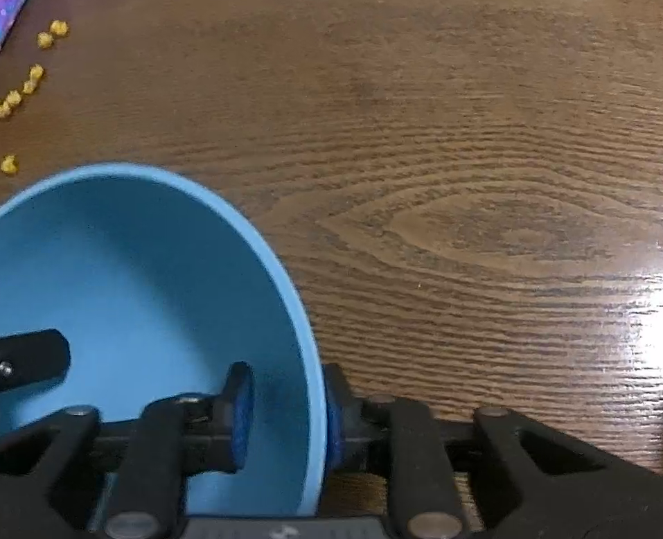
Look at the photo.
Point (199, 33) or point (47, 344), which one's closer? Reply in plain English.
=> Closer: point (47, 344)
Point (82, 177) closer than 7 centimeters to the lens? (Y/N)
=> N
Quick sanity check: point (400, 29) more than 20 centimeters out from the camera? (Y/N)
=> Y
Judging from the image, how far is point (400, 29) from point (82, 177)? Reply in plain English.
=> It comes to 17.9 centimeters.
